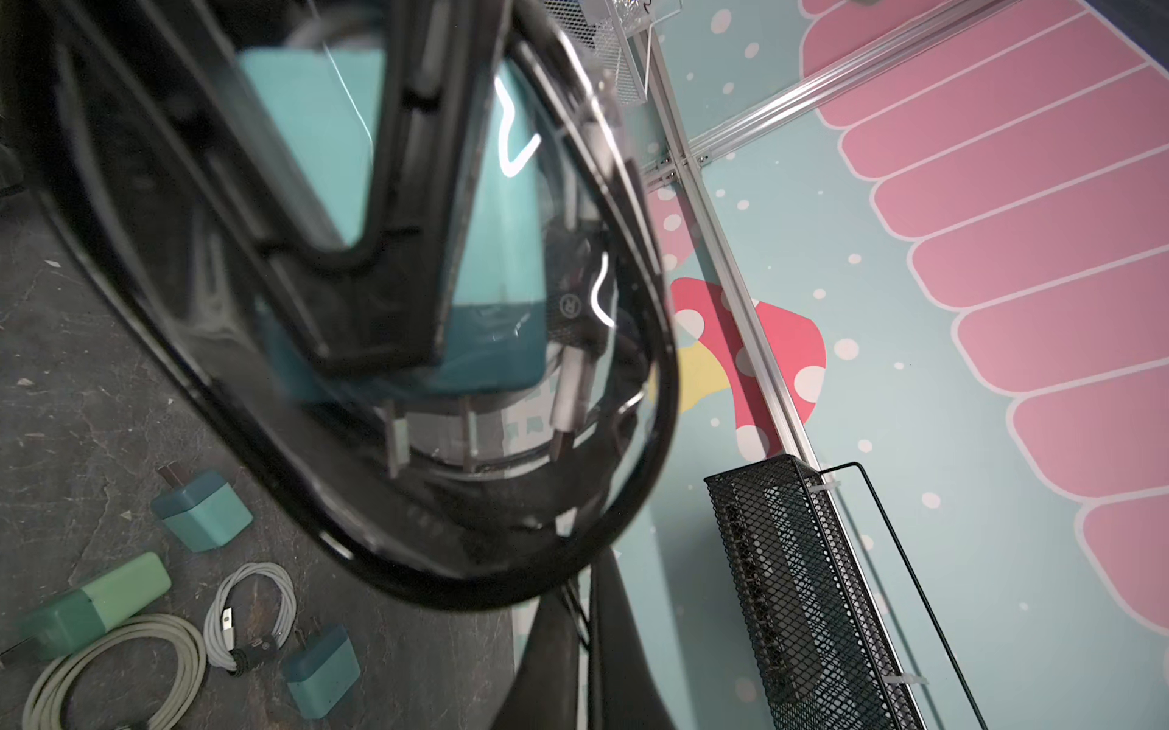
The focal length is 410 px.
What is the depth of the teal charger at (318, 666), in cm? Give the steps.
True size ≈ 5.0 cm
Endpoints: (304, 649), (343, 695)
Size in pixels = √((343 − 304)² + (695 − 649)²) = 60 px
Distance from the camera = focal length × true size ÷ size in pixels = 410 × 5.0 ÷ 60 = 34.2 cm
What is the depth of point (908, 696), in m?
0.372
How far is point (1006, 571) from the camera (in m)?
0.404
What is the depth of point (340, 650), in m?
0.336
